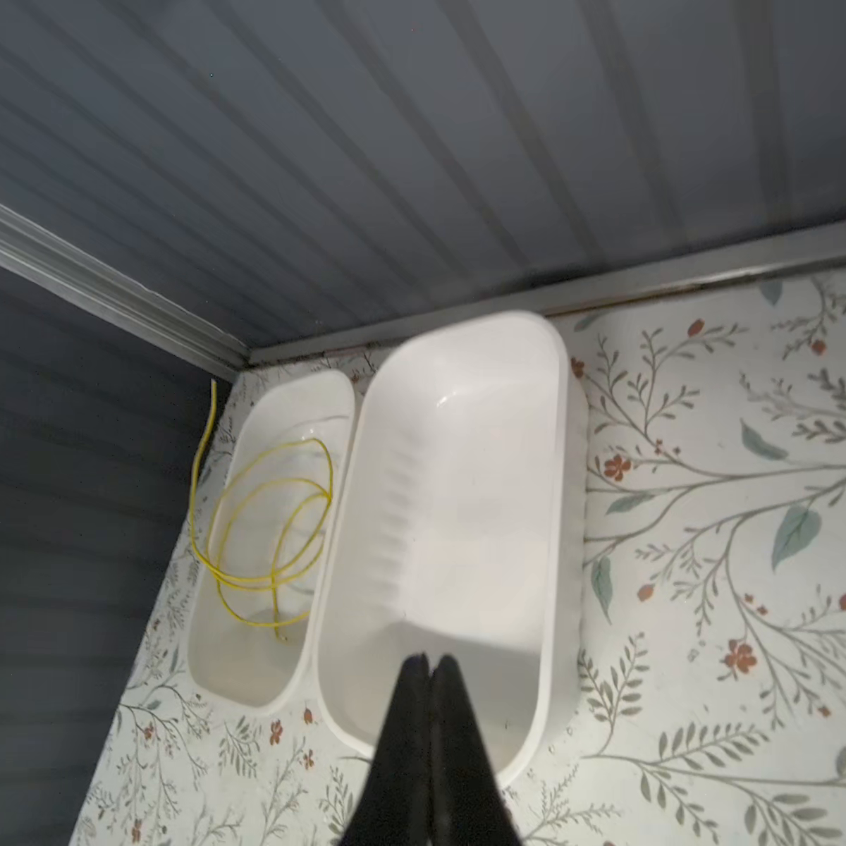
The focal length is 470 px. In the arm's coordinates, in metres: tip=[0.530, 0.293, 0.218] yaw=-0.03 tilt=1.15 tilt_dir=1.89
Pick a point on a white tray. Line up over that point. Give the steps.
White tray: at (455, 512)
Going straight down, the gripper lands at: (675, 709)
Error right in the image ≈ -0.121 m
Error up in the image ≈ 0.120 m
Image right, in the arm's axes = (cos(yaw), sin(yaw)) = (cos(-0.03), sin(-0.03)) = (1.000, -0.030)
Image up, in the arm's axes = (-sin(yaw), cos(yaw)) = (0.030, 1.000)
Move = error right × image right + error up × image up = -0.121 × (1.000, -0.030) + 0.120 × (0.030, 1.000) = (-0.117, 0.124) m
Goal = tip + move = (0.530, 0.293) + (-0.117, 0.124) = (0.413, 0.417) m
Distance to move = √((-0.117)² + 0.124²) = 0.170 m
Already lined up (within 0.02 m)? 0.170 ≥ 0.02, so no
